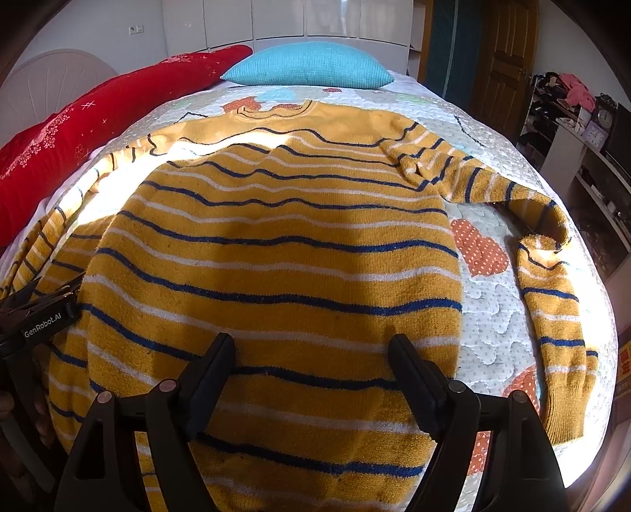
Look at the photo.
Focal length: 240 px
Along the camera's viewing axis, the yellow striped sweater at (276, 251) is 5.8 inches out.
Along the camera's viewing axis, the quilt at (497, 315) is 4.9 inches out.
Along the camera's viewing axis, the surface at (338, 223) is 6.4 inches out.
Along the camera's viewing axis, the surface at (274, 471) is 2.9 inches out.
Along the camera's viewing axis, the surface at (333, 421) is 3.5 inches out.
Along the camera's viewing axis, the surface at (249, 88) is 17.8 inches out.
